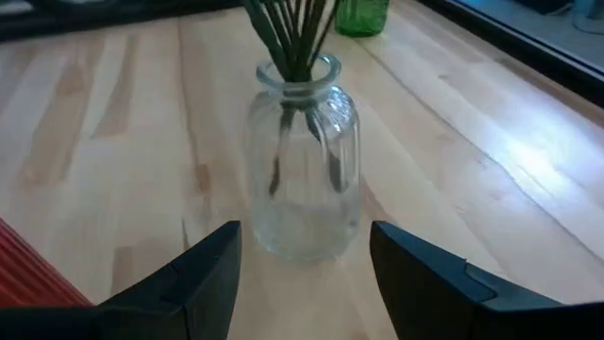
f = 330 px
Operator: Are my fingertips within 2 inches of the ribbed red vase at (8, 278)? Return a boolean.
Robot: false
